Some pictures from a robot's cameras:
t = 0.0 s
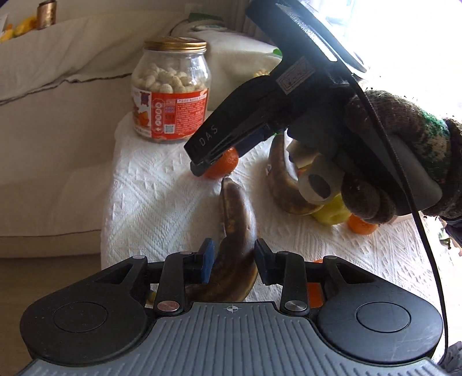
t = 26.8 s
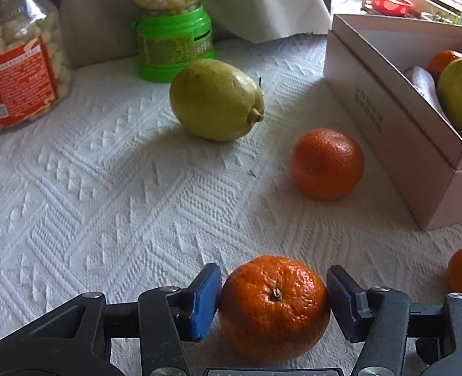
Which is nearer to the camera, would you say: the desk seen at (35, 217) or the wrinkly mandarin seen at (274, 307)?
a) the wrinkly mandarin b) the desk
a
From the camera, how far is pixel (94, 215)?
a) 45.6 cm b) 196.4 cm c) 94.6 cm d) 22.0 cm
d
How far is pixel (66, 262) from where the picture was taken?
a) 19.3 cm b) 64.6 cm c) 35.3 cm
a
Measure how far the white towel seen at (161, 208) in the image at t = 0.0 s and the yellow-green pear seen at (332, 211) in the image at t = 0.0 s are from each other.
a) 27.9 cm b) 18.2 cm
b
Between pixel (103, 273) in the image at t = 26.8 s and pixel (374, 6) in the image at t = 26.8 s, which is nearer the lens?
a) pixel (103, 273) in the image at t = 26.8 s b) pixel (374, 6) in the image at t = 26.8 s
a
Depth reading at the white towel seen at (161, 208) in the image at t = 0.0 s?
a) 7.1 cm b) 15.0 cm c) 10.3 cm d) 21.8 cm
d
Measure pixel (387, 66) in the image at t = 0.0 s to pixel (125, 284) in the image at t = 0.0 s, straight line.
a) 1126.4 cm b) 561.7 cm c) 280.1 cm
c
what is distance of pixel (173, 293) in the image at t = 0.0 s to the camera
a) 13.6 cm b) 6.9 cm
b
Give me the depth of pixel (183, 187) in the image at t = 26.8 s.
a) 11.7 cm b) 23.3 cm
b
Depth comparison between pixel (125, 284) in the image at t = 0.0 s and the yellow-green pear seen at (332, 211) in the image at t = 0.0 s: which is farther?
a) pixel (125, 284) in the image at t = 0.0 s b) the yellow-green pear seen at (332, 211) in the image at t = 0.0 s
b
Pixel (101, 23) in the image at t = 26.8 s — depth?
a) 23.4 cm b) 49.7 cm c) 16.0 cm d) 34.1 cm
d
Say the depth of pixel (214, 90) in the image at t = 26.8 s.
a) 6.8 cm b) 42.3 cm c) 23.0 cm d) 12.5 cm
c
